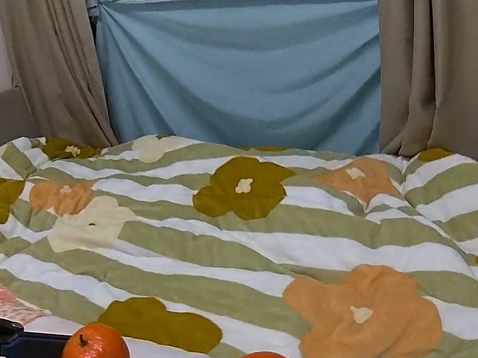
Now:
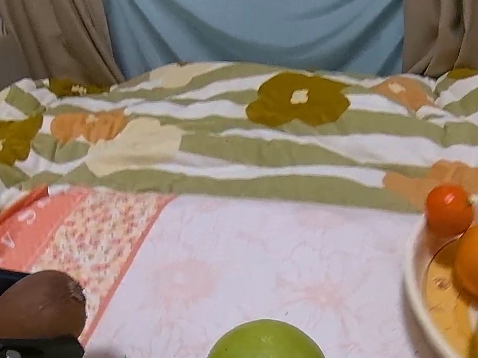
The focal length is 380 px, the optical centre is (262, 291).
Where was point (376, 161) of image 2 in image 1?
[292, 263]
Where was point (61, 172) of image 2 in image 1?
[30, 241]
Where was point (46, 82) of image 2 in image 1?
[43, 141]
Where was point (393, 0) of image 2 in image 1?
[375, 71]
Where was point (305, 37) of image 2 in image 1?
[287, 111]
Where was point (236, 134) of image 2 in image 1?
[171, 226]
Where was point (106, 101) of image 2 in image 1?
[89, 168]
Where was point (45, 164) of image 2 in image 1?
[21, 229]
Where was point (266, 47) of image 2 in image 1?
[249, 120]
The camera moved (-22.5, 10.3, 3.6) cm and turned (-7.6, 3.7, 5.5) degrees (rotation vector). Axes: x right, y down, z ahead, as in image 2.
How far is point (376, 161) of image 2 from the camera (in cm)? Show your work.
Match in image 1: (292, 263)
Lens distortion: too large to triangulate
Depth: about 69.5 cm
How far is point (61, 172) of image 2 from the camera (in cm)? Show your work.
Match in image 1: (30, 241)
Lens distortion: too large to triangulate
Depth: about 80.6 cm
